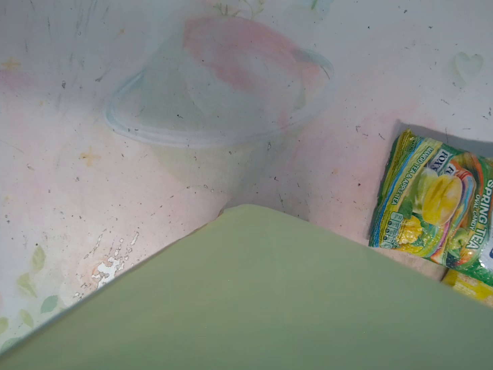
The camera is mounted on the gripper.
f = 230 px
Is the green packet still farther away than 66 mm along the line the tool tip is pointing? Yes.
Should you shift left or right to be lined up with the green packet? Going by the photo, right.
